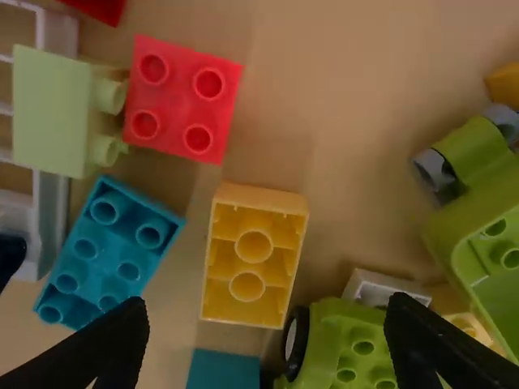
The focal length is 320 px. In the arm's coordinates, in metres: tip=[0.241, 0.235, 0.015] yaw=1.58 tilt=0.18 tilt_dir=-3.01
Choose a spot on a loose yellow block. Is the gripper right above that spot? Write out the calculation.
Loose yellow block: pixel (253, 255)
Spot straight below the gripper: (269, 275)
Offset right in the image ≈ -0.005 m
Offset up in the image ≈ 0.008 m
Image right, in the arm's axes = (cos(yaw), sin(yaw)) = (cos(1.58), sin(1.58)) = (-0.009, 1.000)
Image up, in the arm's axes = (-sin(yaw), cos(yaw)) = (-1.000, -0.009)
Move = offset right * image right + offset up * image up = -0.005 * (-0.009, 1.000) + 0.008 * (-1.000, -0.009) = (-0.008, -0.005) m
Target = tip + move = (0.241, 0.235) + (-0.008, -0.005) = (0.233, 0.230) m
Length of the move = sqrt((-0.008)^2 + (-0.005)^2) = 0.009 m
Lined up (within 0.02 m)? 0.009 < 0.02, so yes
